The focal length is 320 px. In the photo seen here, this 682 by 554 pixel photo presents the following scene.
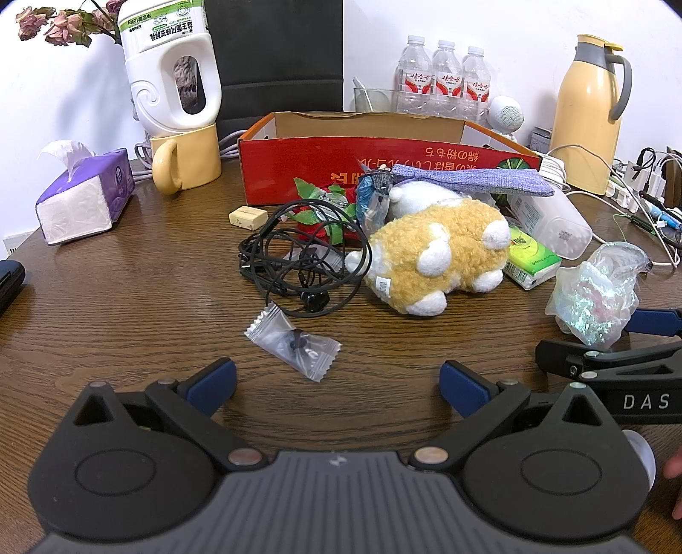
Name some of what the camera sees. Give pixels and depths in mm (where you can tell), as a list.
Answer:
- red cardboard box [324, 160]: 286 mm
- purple tissue box [85, 200]: 252 mm
- small clear packet [294, 343]
- yellow plush toy [439, 252]: 162 mm
- yellow mug [188, 158]: 344 mm
- white detergent bottle [171, 68]: 286 mm

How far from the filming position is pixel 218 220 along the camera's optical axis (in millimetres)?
293

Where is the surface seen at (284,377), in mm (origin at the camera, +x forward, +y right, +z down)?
(156, -28, 46)

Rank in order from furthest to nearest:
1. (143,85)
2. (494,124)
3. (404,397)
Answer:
(494,124) > (143,85) > (404,397)

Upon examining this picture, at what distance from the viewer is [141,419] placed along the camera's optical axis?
0.080 m

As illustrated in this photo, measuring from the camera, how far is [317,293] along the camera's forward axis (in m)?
0.187

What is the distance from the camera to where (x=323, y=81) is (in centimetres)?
43.9

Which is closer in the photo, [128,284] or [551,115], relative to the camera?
[128,284]

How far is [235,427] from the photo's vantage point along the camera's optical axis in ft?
0.432

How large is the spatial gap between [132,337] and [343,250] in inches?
6.34

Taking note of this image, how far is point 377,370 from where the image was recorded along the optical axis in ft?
0.526

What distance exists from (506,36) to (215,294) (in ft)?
2.395

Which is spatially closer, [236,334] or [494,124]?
[236,334]

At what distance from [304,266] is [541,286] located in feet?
0.603

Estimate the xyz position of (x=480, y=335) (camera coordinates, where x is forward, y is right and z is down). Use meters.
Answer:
(0.178, 0.085, 0.030)

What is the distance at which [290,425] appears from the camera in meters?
0.135

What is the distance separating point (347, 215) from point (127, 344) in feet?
0.569

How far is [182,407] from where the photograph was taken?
7.7 cm
